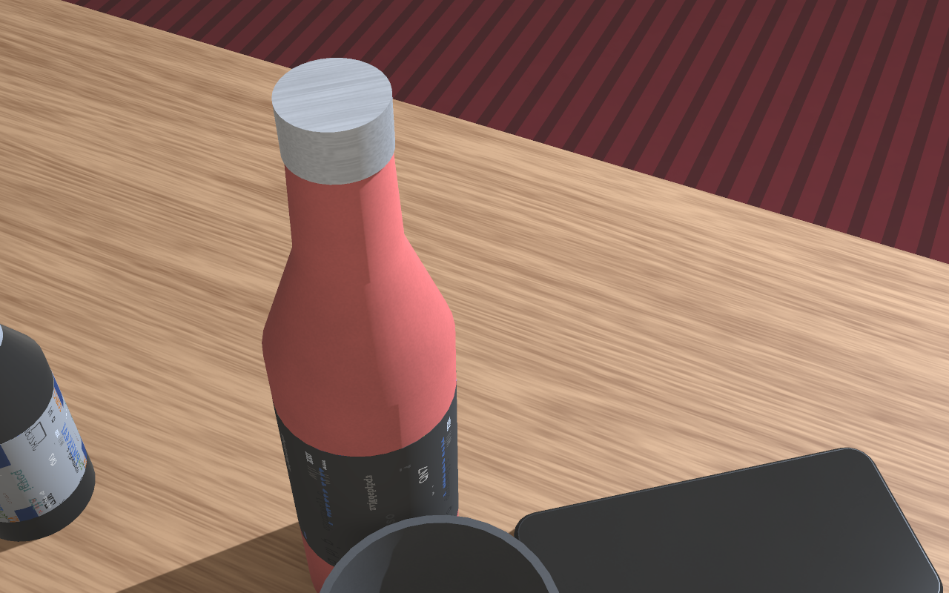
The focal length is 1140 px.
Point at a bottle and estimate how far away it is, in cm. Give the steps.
Pixel: (355, 323)
Endpoints: (262, 337), (444, 299)
Apparent span = sqrt((444 - 262)**2 + (337 - 299)**2) = 186 px
True span ~ 5.6 cm
Depth = focal length * true span / apparent span = 1140 * 5.6 / 186 = 34.3 cm
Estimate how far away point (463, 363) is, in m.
0.523
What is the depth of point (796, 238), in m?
0.578
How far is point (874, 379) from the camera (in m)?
0.518
